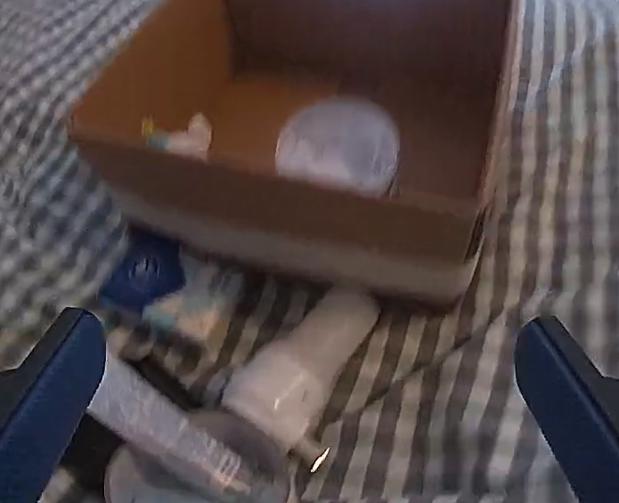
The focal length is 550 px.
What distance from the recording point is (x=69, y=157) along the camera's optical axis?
370 mm

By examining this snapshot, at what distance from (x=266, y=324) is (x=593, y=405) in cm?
24.4

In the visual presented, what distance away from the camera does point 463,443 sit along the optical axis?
0.767 feet

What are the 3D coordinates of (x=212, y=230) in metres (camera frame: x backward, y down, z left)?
(-0.292, -0.011, 0.052)

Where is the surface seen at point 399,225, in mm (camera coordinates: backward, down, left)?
(-236, -11, -39)

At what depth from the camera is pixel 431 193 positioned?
1.118 ft

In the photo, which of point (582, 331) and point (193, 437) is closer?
point (193, 437)

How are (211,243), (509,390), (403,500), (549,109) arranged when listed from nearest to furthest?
(403,500)
(509,390)
(211,243)
(549,109)

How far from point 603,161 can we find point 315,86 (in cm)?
21.8

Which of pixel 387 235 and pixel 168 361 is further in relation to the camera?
pixel 168 361

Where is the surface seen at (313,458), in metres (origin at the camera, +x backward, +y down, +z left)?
(-0.256, 0.102, -0.002)

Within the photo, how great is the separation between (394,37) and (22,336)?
31.5cm

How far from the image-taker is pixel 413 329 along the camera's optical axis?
0.998 feet

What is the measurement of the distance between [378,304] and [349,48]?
197 millimetres

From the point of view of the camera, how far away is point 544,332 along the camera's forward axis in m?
0.103

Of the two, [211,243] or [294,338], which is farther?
[211,243]

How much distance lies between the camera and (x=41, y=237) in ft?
1.102

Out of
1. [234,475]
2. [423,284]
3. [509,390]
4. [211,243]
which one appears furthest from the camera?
[211,243]

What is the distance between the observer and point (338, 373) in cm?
28.1

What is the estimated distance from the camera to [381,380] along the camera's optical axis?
11.36 inches

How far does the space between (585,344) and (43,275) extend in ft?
1.027

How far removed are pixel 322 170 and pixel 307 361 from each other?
0.093 metres

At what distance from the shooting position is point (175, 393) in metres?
0.272
